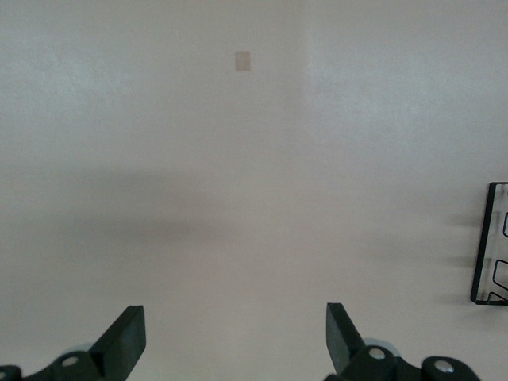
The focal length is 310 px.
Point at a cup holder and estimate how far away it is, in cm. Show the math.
Location: (484, 242)
Edge pixels: (488, 184), (488, 305)
Size in pixels = 305 - 184 = 121 px
Real size: about 22.4 cm
Depth = focal length * real size / size in pixels = 310 * 22.4 / 121 = 57.4 cm
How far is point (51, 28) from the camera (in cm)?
46.6
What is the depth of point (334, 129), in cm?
50.1
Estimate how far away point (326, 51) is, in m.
0.48
